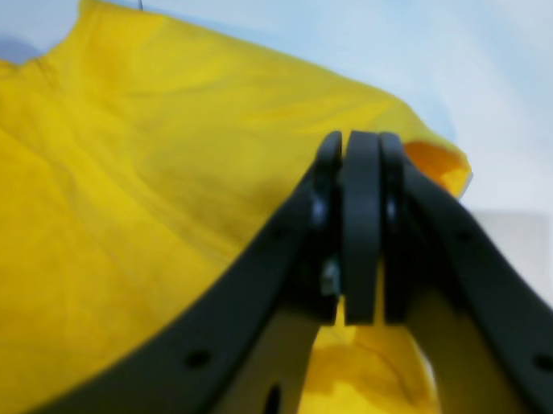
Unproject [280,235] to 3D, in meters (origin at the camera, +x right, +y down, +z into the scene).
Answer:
(0.001, 0.005, 0.086)

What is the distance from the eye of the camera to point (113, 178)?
226 millimetres

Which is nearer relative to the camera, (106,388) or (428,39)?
(106,388)

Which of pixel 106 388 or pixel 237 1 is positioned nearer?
pixel 106 388

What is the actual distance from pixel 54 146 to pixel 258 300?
198 millimetres

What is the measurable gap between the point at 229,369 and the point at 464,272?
0.128 ft

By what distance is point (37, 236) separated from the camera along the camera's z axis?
240 mm

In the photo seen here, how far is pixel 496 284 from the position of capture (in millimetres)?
65

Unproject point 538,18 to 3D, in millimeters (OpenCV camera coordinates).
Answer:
(117, -85, 178)

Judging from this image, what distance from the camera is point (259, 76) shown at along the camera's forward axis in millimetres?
205

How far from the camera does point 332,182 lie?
0.098m

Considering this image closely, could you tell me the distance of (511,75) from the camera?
184mm

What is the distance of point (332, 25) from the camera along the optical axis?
0.691ft

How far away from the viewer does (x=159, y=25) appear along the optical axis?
0.222 metres

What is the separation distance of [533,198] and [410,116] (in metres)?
0.069

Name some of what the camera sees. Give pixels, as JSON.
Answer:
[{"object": "shirt", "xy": [55, 197]}]

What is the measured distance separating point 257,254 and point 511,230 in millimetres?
157
